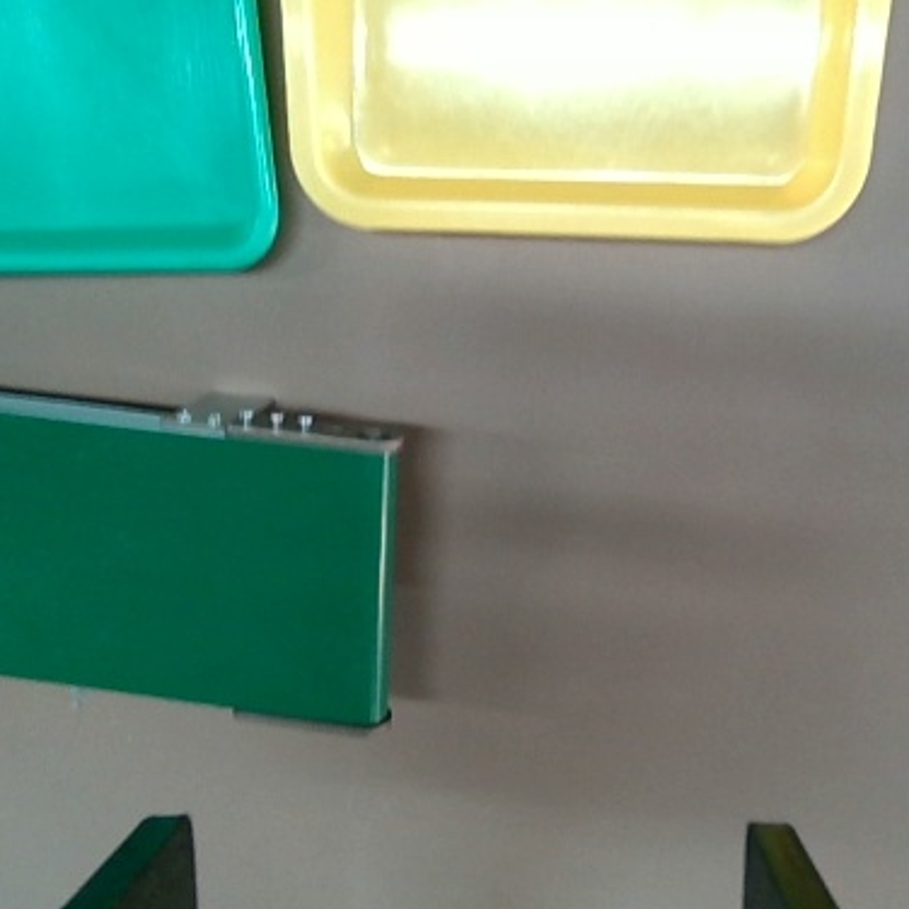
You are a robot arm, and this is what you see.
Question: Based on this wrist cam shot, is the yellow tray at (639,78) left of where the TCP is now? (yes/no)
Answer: no

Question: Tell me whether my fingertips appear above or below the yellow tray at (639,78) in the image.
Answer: below

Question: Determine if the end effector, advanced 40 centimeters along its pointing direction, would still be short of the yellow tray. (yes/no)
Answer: no

